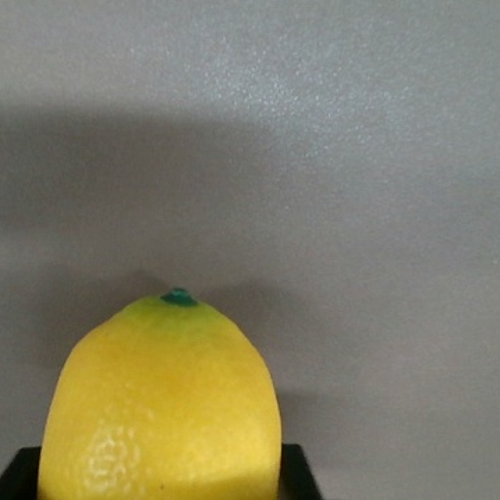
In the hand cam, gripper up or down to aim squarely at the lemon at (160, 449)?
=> up
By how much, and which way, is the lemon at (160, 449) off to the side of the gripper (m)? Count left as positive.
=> -0.003
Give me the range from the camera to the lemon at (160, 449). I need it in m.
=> 0.119
